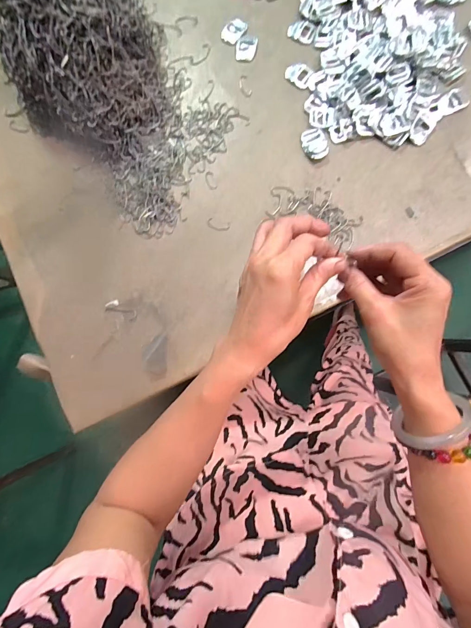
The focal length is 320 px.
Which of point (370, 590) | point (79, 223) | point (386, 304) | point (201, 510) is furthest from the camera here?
point (79, 223)

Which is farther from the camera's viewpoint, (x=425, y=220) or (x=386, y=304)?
(x=425, y=220)

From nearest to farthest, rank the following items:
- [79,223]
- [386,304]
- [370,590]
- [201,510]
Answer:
[370,590], [386,304], [201,510], [79,223]

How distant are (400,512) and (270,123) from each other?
0.523m

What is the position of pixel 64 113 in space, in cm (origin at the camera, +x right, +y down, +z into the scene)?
(-23.4, -27.3, 43.8)

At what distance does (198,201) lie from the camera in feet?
1.492

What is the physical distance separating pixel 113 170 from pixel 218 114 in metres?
0.173

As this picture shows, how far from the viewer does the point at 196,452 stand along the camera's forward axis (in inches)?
11.76

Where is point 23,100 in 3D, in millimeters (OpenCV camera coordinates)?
(-302, -304, 457)

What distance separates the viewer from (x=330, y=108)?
444 mm

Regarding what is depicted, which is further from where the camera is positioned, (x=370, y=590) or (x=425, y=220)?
(x=425, y=220)

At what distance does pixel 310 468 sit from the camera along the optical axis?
39.0 cm

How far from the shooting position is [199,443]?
297 mm

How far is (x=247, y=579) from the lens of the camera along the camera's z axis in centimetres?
22.1

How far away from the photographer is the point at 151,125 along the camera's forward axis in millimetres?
466

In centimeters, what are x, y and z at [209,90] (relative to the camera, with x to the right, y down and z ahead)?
(-3.8, -33.2, 47.6)

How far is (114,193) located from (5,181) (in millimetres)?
172

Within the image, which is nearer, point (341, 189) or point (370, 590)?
point (370, 590)

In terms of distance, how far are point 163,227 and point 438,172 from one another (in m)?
0.380

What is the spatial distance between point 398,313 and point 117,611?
10.70 inches

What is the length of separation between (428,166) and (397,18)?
218 mm

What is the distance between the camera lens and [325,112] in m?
0.446

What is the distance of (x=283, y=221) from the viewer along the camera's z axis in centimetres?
27.6
